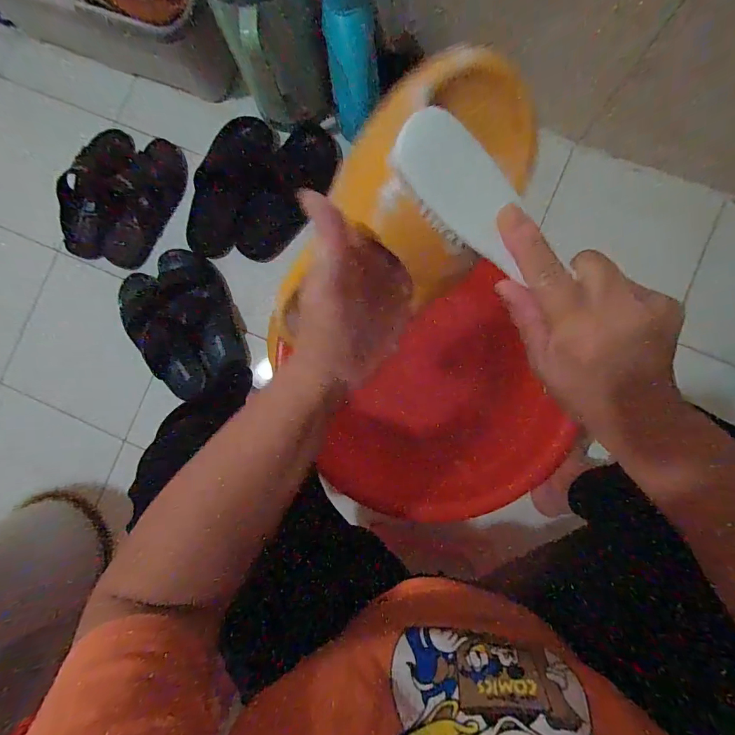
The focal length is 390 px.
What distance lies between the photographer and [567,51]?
0.583 metres

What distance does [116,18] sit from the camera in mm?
702

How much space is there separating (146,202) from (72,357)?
0.366 meters

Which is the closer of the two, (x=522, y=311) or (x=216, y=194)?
(x=522, y=311)

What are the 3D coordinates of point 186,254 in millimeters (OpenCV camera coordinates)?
(-367, -229, 788)

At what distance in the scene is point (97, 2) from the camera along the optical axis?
0.681m

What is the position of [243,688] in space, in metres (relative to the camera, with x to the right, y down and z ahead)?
(-0.075, 0.195, 0.235)

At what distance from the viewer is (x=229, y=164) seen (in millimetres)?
780

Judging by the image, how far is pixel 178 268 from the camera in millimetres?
787

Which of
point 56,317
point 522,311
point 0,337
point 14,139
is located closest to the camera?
point 522,311

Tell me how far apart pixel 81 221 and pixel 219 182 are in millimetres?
297

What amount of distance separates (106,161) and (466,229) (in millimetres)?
893

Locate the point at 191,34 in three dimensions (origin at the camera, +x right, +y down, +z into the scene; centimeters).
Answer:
(-33.4, -63.1, 73.5)

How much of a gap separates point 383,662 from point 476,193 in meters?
0.317

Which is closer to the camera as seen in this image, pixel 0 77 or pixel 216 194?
pixel 216 194

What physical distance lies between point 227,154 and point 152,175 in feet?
0.591

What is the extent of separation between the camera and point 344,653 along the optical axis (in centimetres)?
28.1

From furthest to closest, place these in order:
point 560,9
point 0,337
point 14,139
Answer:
point 14,139 → point 0,337 → point 560,9

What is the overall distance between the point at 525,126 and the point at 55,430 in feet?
2.958

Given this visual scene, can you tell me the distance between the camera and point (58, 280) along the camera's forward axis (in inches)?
32.43

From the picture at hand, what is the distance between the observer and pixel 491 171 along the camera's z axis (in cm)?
20.0

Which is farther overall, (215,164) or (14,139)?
(14,139)

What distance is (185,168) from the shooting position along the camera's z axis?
0.842 m
